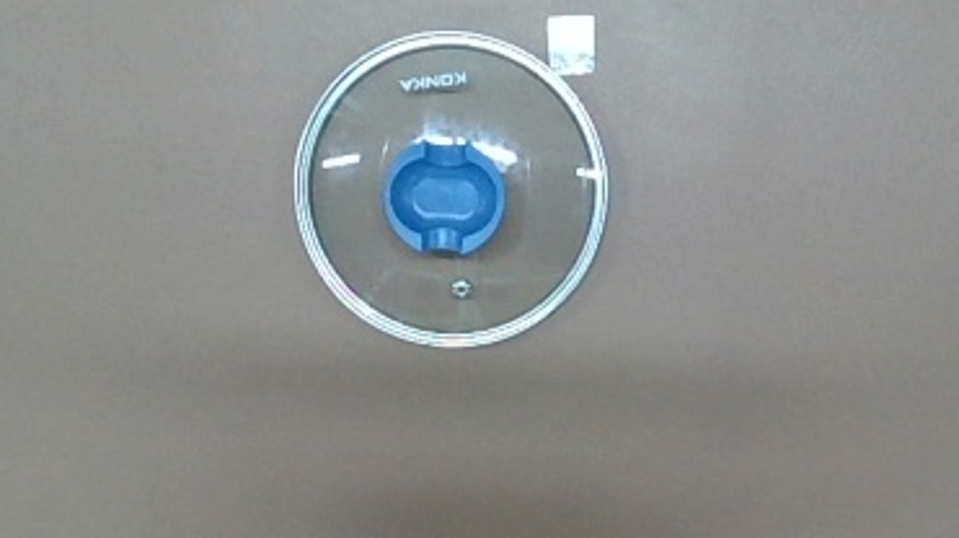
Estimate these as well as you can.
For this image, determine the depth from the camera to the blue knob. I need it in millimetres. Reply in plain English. The camera is 506 millimeters from the blue knob.
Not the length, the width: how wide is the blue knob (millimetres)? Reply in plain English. Maybe 61 millimeters.
